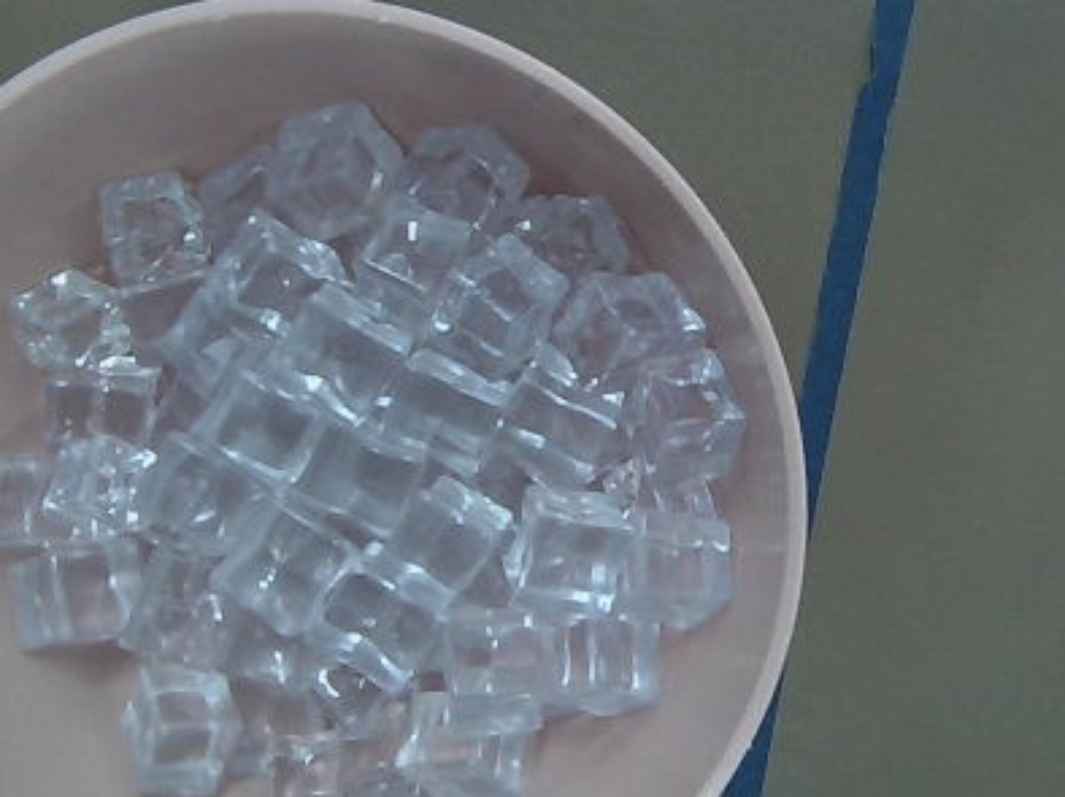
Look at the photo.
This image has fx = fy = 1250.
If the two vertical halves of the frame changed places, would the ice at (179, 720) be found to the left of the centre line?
No
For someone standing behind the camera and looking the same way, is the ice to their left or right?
Left
